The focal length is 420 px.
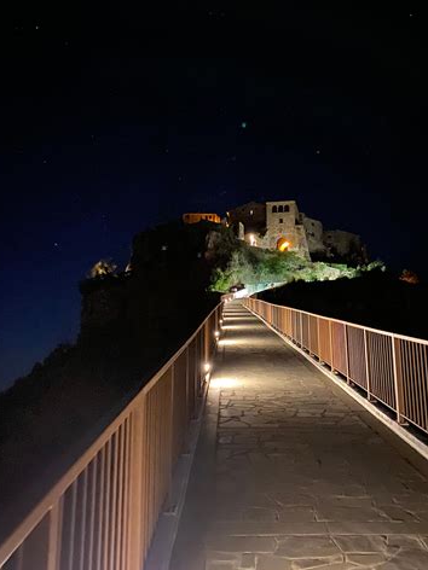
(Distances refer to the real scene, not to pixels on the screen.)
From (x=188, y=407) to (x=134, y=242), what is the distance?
73.0 meters

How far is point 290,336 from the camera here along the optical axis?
1692 cm

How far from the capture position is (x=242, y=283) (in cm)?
6402

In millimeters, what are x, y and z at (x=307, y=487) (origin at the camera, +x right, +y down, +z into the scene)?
(974, 2077, 4529)

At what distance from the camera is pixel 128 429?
102 inches

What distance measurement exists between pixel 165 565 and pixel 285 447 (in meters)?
2.84

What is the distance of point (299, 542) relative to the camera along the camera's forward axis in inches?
139

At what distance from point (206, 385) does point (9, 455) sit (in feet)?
48.3

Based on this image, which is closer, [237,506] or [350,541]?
[350,541]

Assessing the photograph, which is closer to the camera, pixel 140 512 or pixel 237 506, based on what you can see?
pixel 140 512

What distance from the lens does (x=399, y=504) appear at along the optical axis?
4118 mm

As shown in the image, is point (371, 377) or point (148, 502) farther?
point (371, 377)

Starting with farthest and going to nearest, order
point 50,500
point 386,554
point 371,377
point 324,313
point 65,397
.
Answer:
point 324,313, point 65,397, point 371,377, point 386,554, point 50,500

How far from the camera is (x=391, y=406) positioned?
6.52m

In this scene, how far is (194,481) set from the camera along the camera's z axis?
186 inches

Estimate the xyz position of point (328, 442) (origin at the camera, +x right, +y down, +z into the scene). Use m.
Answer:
(1.55, 2.12, 5.86)

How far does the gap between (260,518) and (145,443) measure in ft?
5.20

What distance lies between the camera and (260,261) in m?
66.4

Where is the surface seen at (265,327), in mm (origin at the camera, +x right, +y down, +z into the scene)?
(2838, 2330, 23317)

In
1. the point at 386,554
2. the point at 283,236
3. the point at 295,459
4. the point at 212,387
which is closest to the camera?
the point at 386,554

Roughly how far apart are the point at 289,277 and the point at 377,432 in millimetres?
58282

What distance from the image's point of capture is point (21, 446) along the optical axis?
19.8m

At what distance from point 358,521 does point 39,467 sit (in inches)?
616
